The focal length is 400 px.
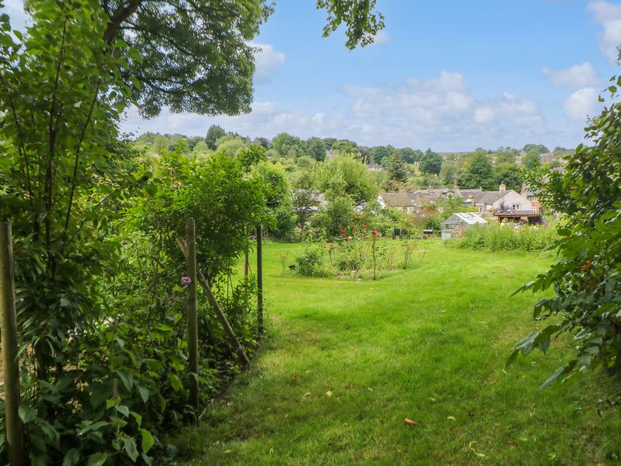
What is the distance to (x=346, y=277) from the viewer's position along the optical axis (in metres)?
10.5

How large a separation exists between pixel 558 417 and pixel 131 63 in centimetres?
1334

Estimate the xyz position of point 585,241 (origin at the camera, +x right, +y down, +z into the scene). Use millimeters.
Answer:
(897, 29, 1246)

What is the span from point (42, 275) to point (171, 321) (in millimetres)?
1332

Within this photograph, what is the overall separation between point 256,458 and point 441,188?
75013 millimetres

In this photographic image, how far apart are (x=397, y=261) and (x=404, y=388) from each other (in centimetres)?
848

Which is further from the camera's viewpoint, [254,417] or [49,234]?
[254,417]

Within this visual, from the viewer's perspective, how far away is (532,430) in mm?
2896

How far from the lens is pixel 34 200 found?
2.24 m

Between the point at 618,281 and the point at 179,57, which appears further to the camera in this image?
the point at 179,57

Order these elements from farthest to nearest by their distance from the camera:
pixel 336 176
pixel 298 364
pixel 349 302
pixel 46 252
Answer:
pixel 336 176 > pixel 349 302 > pixel 298 364 > pixel 46 252

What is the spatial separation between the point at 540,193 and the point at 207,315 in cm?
398

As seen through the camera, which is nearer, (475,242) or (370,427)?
(370,427)

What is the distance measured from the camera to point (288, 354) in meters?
4.75

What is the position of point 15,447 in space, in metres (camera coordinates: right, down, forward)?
(-1.46, 1.06, 2.03)

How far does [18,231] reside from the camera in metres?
2.23

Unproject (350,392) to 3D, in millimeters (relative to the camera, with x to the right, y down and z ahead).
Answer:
(389, 1514, 3757)

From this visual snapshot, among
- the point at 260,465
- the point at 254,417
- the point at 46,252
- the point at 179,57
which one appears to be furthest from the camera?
the point at 179,57

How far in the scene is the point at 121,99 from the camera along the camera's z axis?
7.68 ft

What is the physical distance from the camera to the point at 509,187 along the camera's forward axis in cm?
6200

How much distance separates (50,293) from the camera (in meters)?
2.18

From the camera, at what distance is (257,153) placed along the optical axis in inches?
188

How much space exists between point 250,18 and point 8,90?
11.1 meters
